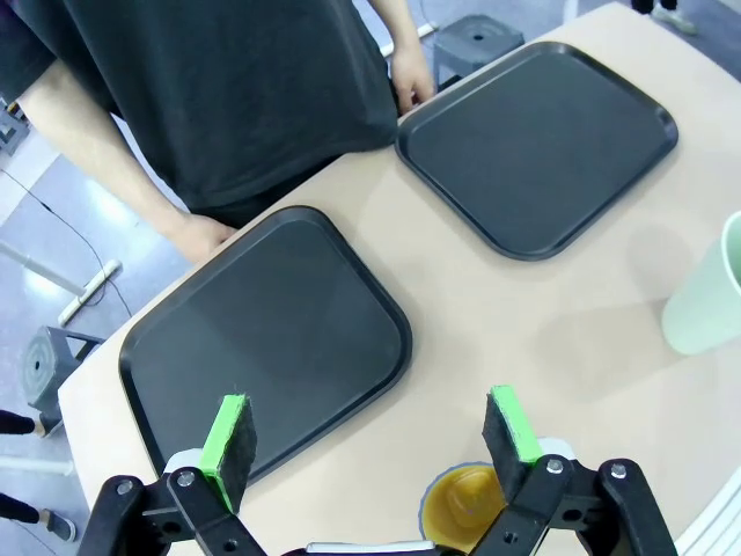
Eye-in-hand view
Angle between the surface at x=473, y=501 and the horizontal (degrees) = 32
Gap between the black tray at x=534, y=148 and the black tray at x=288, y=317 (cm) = 11.9
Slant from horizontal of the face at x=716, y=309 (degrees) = 86
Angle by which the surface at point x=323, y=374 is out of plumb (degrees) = 90
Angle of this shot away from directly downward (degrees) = 27
